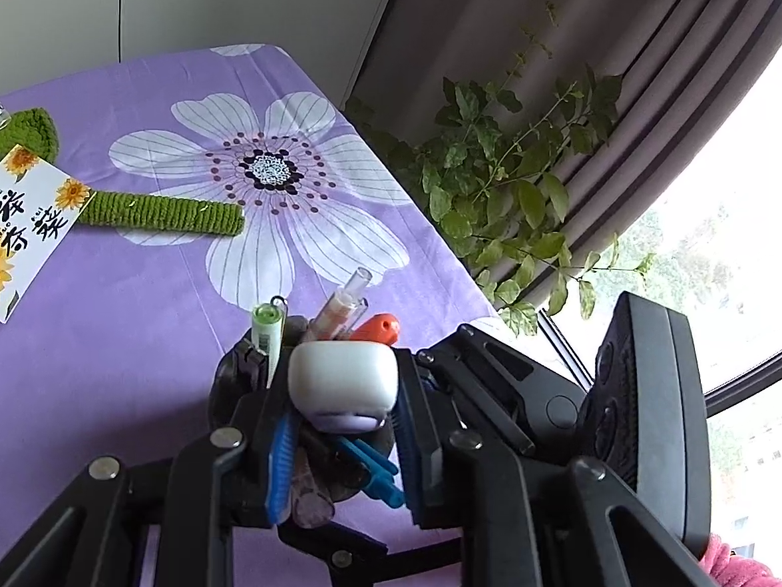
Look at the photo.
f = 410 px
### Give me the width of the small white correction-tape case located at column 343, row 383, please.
2.7 cm

